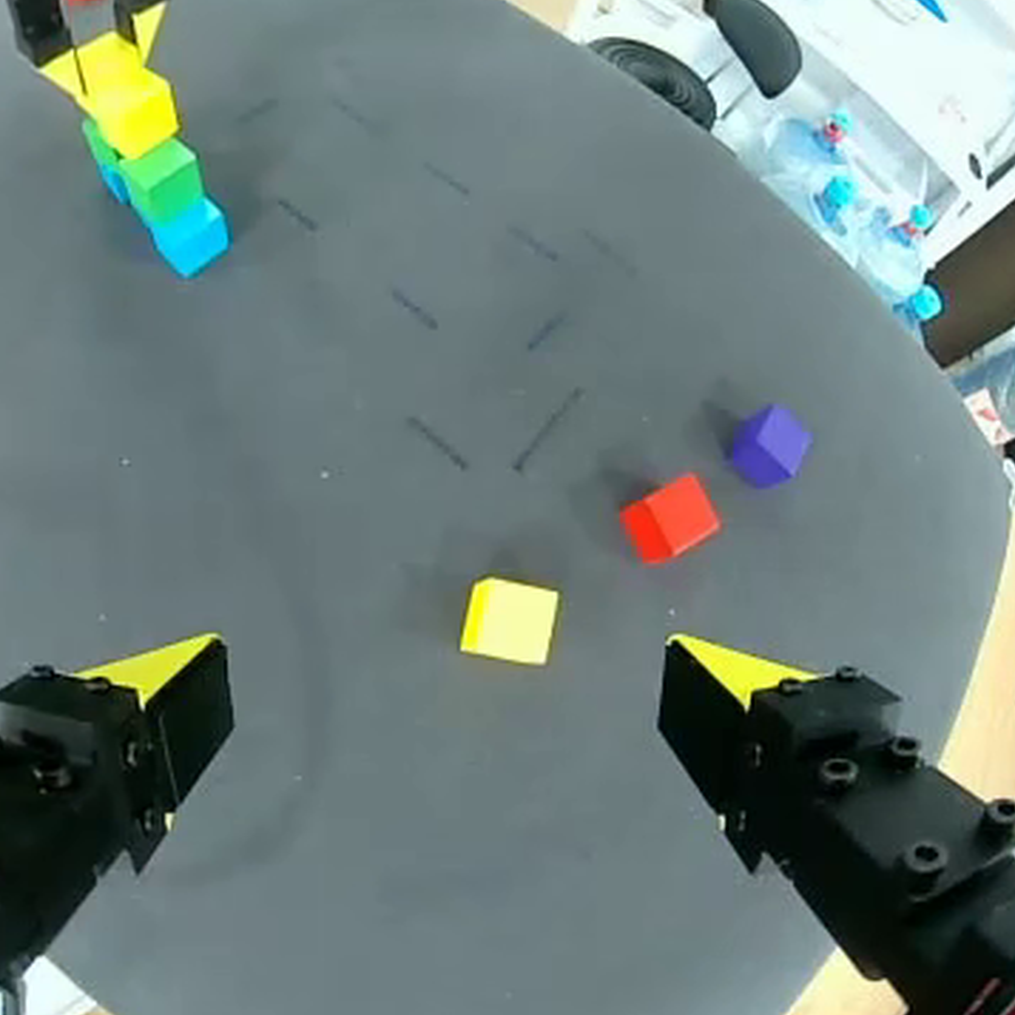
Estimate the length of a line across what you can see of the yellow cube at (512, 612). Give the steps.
Real size ≈ 3.0 cm
Opposite edges: (502, 657), (519, 585)
Size in the image = √((519 - 502)² + (657 - 585)²) = 74 px
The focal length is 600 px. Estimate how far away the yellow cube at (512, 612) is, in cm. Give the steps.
Distance = focal length · real size / size in the image = 600 · 3.0 / 74 = 24.3 cm
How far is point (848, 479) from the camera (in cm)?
32.6
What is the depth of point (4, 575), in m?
0.217
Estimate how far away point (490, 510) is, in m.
0.276
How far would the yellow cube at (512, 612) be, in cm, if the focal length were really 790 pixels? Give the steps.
Distance = focal length · real size / size in the image = 790 · 3.0 / 74 = 32.0 cm
